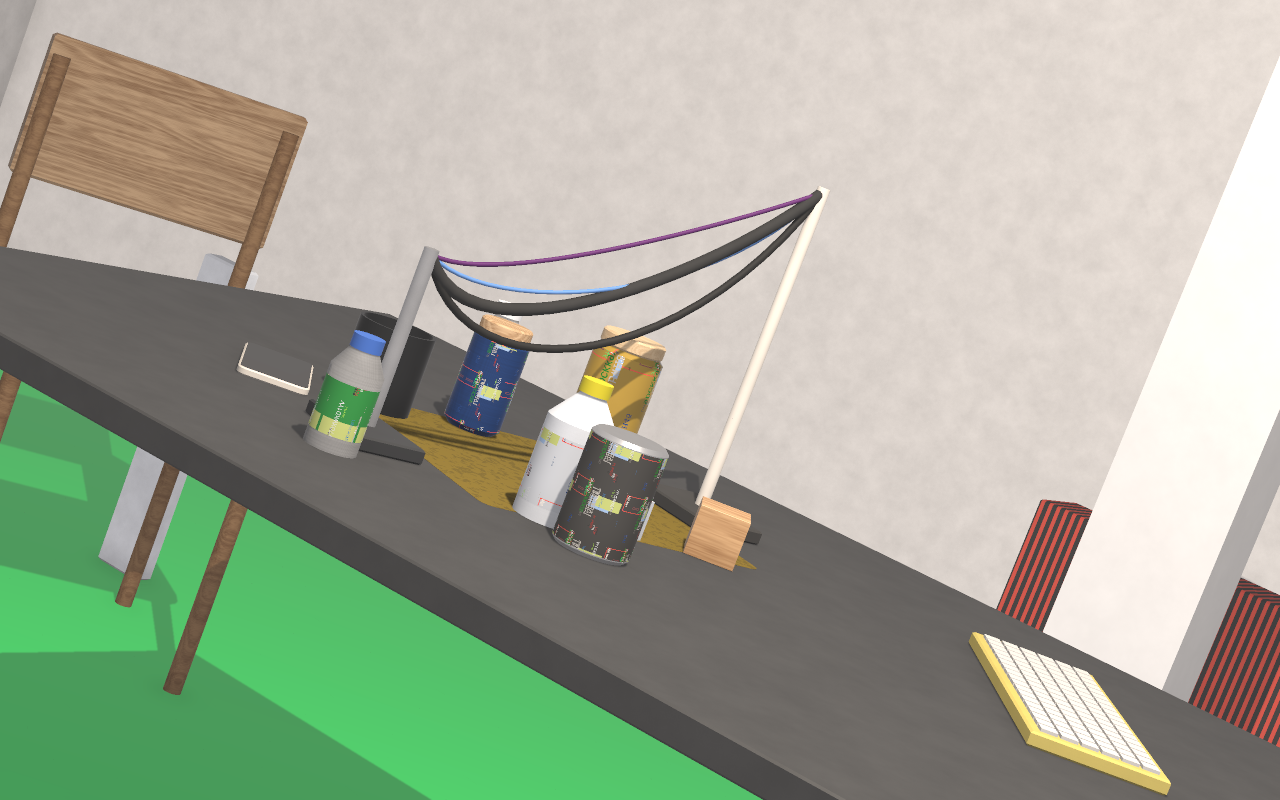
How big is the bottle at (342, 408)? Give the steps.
Real span ≈ 11.3 cm
Endpoints: (327, 452), (370, 334)
Span in pixels = sqrt((370 - 327)^2 + (452 - 334)^2) = 126 px
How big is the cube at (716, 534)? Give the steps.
Real span ≈ 5.7 cm
Endpoints: (707, 561), (728, 506)
Span in pixels = sqrt((728 - 707)^2 + (561 - 506)^2) = 59 px
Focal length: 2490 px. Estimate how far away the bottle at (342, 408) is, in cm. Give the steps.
Depth = focal length * real span / span in pixels = 2490 * 11.3 / 126 = 223.3 cm
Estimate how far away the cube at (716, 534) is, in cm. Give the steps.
Depth = focal length * real span / span in pixels = 2490 * 5.7 / 59 = 240.6 cm
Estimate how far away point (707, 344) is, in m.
6.129
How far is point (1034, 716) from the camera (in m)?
2.174
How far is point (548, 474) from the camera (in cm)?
226.7
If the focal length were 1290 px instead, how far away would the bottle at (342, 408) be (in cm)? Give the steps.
Depth = focal length * real span / span in pixels = 1290 * 11.3 / 126 = 115.7 cm
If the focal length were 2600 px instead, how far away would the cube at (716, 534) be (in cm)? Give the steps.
Depth = focal length * real span / span in pixels = 2600 * 5.7 / 59 = 251.2 cm
